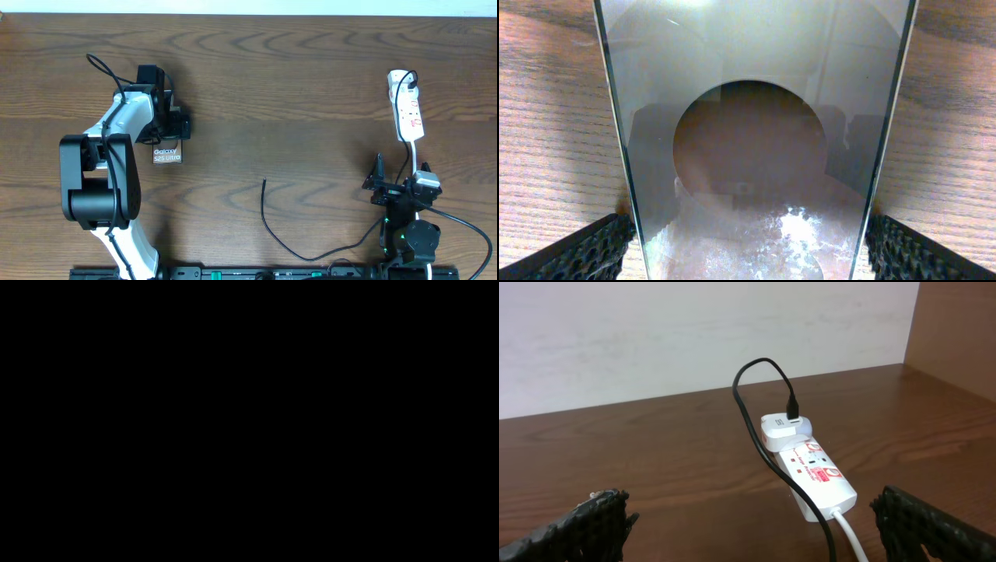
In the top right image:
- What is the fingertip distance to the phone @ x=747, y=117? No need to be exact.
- About 5 centimeters
